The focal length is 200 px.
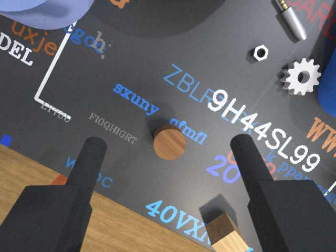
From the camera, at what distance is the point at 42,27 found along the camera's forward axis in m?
0.17

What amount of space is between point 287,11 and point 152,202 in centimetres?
23.5

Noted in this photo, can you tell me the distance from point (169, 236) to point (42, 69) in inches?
50.33

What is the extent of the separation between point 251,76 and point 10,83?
0.23 meters

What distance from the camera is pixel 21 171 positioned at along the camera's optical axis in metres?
1.07

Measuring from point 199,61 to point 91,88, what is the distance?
110 mm

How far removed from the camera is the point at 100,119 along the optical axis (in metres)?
0.20

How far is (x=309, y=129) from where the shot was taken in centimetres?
21.4

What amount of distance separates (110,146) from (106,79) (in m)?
0.07

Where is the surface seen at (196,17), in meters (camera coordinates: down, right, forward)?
(-0.102, 0.027, 0.183)

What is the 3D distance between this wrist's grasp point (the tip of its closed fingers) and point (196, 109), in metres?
0.10

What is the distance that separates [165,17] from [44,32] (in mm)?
112

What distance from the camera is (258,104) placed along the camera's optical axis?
0.20 m

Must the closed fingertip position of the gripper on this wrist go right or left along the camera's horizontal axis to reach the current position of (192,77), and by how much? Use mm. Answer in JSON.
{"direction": "right", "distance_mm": 24}

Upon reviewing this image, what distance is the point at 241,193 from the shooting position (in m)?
0.23

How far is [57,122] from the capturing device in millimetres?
198

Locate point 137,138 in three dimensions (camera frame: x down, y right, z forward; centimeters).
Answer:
(1.3, -3.2, 20.6)

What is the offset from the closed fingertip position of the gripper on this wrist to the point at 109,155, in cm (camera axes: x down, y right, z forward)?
(2.3, -6.3, 9.7)

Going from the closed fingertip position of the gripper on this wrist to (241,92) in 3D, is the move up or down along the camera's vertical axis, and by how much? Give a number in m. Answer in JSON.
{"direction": "up", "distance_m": 0.043}

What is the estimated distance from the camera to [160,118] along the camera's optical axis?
0.664 feet

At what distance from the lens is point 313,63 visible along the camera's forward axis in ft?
0.65

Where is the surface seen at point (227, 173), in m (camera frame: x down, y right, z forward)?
(0.053, 0.067, 0.220)
